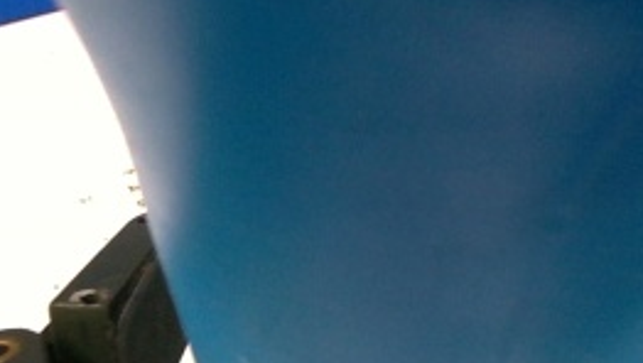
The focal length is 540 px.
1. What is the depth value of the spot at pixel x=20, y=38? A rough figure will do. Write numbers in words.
Three hundred forty-two millimetres
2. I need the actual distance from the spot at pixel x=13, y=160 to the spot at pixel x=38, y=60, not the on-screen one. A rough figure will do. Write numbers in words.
Ninety-seven millimetres
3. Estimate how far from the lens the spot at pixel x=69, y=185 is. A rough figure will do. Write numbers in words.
Two hundred thirty-six millimetres
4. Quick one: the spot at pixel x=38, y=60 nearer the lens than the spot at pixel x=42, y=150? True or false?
False
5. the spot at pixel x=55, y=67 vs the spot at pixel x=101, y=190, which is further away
The spot at pixel x=55, y=67
